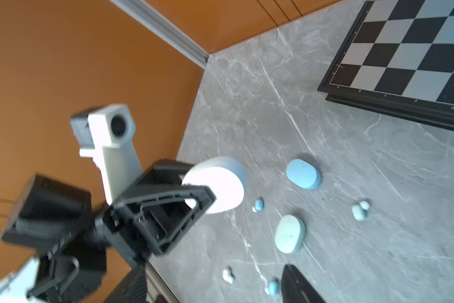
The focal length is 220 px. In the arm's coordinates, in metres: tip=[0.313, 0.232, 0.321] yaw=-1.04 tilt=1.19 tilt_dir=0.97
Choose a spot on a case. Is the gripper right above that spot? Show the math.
Case: at (217, 186)
Where the gripper would land: (385, 283)
Gap right in the picture ≈ -0.041 m
Gap up in the picture ≈ 0.063 m
Picture right, in the arm's axes = (cos(yaw), sin(yaw)) = (cos(-1.04), sin(-1.04)) = (0.506, -0.862)
Picture up, in the arm's axes = (-sin(yaw), cos(yaw)) = (0.862, 0.506)
Move = gap right × picture right + gap up × picture up = -0.041 × (0.506, -0.862) + 0.063 × (0.862, 0.506) = (0.034, 0.067) m
Goal = tip + move = (0.313, 0.232) + (0.034, 0.067) = (0.347, 0.299) m
Length of the move = √(0.034² + 0.067²) = 0.075 m
Lined up (within 0.02 m)? 0.075 ≥ 0.02, so no
